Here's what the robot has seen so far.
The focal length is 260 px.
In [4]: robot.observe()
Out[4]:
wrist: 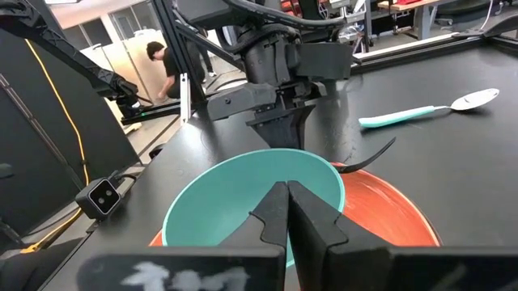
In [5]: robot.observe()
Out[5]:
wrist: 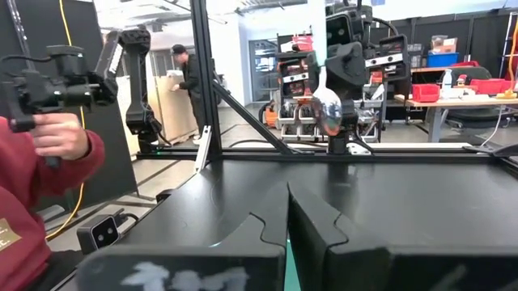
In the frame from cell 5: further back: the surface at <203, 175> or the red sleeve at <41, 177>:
The surface at <203, 175>
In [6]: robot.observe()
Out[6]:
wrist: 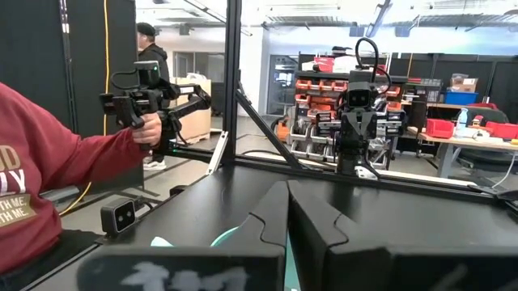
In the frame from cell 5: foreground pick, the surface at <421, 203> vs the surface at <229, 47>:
The surface at <421, 203>
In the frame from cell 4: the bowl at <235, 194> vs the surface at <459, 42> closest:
The bowl at <235, 194>
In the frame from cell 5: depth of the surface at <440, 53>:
347 centimeters
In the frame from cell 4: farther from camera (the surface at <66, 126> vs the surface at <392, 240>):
The surface at <66, 126>
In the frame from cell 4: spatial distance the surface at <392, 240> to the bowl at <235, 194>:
15 centimeters
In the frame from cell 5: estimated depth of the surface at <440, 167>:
62 centimeters
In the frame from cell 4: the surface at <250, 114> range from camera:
60 centimeters
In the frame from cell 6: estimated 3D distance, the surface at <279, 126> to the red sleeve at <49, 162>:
311 centimeters
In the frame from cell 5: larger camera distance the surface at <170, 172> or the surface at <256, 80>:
The surface at <256, 80>
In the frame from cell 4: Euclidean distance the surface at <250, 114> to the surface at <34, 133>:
193 centimeters
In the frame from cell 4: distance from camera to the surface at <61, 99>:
191 centimeters
